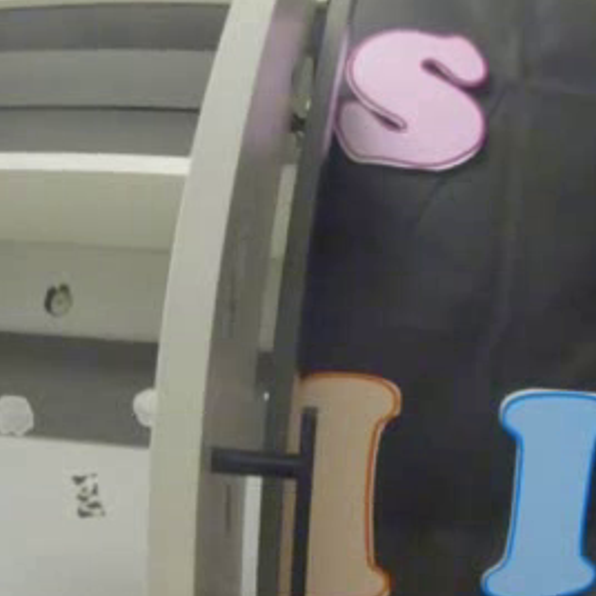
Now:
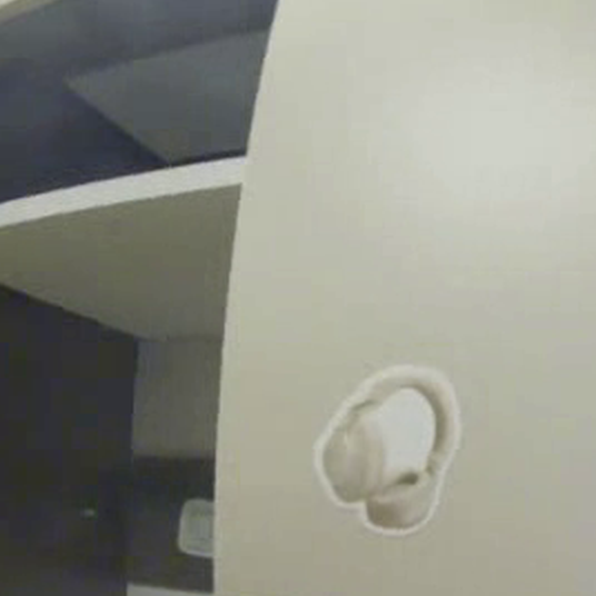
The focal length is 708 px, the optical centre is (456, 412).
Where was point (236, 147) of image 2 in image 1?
out of view
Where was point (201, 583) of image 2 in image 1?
out of view
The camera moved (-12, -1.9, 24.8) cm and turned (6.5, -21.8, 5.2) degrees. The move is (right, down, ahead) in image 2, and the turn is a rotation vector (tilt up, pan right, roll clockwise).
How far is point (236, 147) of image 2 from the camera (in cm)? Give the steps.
Match in image 1: out of view, so can't triangulate
Depth by eye: about 50.7 cm
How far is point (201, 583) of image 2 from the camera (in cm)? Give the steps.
Match in image 1: out of view, so can't triangulate
Depth by eye: about 49.3 cm
